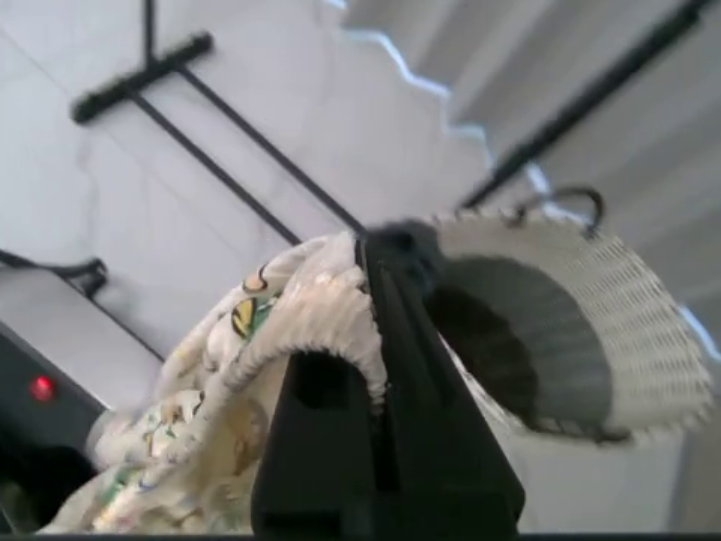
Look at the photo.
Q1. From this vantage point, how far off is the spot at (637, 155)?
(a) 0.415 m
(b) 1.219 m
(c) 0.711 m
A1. (b) 1.219 m

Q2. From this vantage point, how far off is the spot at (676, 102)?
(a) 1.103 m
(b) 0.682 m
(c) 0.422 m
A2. (a) 1.103 m

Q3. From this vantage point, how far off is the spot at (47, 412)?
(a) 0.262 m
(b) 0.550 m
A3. (b) 0.550 m

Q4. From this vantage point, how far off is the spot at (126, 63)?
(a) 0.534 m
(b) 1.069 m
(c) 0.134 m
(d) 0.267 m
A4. (b) 1.069 m

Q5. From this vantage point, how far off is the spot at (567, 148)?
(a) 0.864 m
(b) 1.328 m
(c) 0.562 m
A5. (b) 1.328 m

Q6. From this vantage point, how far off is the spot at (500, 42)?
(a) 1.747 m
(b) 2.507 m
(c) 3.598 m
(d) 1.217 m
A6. (d) 1.217 m

